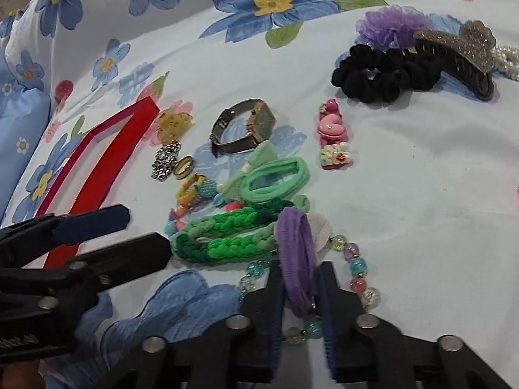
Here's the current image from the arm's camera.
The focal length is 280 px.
Name the smaller of the two real objects: the black scrunchie or the pink clip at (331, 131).
the pink clip
From the camera's view, compared with the watch, is the black scrunchie right or left?
right
Could you work out how the pink clip at (331, 131) must move to reach the watch at (259, 129), in terms of the camera's left/right, up/down and forward/back? [cm]
left: 5.3 cm, up: 0.8 cm and forward: 2.4 cm
